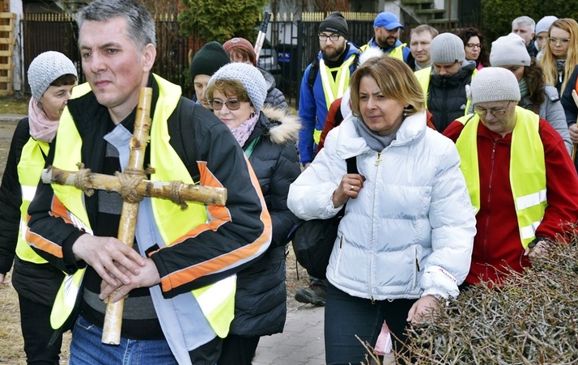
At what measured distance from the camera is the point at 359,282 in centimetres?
403

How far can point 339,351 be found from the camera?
13.4ft

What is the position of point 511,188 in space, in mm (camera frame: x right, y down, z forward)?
(1110, 32, 4683)

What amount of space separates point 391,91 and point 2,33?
2136cm

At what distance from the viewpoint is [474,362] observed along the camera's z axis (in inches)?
103

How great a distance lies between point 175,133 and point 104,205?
0.38 m

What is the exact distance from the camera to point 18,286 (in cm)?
460

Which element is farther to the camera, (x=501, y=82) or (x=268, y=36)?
(x=268, y=36)

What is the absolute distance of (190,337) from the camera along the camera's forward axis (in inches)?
125

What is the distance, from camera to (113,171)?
3166 millimetres

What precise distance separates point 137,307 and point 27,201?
1.56 meters

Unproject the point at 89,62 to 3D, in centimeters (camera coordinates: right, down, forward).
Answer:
(-63, -38, 298)

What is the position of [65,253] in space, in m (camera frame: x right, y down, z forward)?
(-0.73, 0.23, 3.08)

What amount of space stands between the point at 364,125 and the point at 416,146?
26cm

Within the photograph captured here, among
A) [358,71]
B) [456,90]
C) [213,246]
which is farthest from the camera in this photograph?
[456,90]

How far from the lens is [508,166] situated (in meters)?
4.70

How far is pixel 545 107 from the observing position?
608cm

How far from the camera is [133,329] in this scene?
323 centimetres

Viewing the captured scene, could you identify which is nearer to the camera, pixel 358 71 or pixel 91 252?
pixel 91 252

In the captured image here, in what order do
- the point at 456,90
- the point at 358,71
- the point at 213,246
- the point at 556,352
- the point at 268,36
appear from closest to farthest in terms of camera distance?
1. the point at 556,352
2. the point at 213,246
3. the point at 358,71
4. the point at 456,90
5. the point at 268,36

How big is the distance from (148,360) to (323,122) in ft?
17.2

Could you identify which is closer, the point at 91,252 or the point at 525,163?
the point at 91,252

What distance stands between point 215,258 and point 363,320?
51.2 inches
